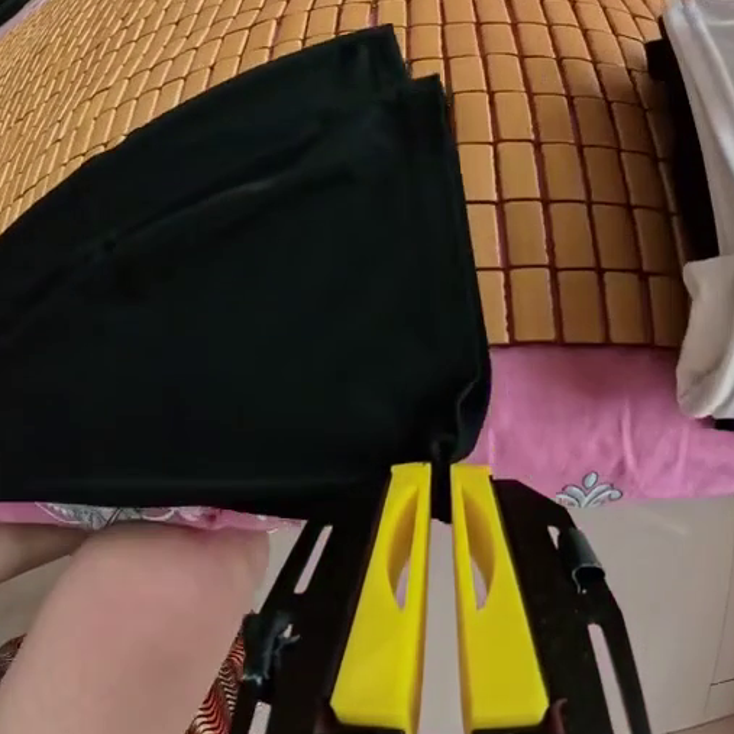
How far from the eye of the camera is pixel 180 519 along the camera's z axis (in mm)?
238

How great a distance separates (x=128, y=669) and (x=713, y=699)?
3.617 ft

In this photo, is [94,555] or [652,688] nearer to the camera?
[94,555]

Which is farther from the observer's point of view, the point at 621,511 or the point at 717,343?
the point at 621,511

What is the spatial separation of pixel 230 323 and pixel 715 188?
21.9 centimetres

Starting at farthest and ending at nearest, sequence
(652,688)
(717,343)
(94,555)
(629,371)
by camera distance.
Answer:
(652,688)
(94,555)
(629,371)
(717,343)

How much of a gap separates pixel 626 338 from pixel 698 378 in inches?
1.84

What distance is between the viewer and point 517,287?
0.18 m

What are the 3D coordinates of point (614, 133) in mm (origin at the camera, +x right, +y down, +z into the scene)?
(126, -138, 185)

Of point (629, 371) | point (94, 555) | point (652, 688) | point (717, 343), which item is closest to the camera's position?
point (717, 343)

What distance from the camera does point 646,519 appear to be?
58.3 cm

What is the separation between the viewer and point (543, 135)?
0.19m

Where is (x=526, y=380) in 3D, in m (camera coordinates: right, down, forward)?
(0.072, 0.004, 0.178)

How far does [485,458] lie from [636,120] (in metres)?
0.21

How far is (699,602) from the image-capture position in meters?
0.53

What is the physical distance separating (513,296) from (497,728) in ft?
0.57

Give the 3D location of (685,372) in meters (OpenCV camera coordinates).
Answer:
(0.124, -0.004, 0.130)

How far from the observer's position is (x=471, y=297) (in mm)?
177

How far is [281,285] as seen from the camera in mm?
196

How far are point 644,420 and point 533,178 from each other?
13.3 centimetres

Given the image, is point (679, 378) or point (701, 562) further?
point (701, 562)

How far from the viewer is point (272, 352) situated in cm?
19.3

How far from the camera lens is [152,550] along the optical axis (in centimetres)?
22.6
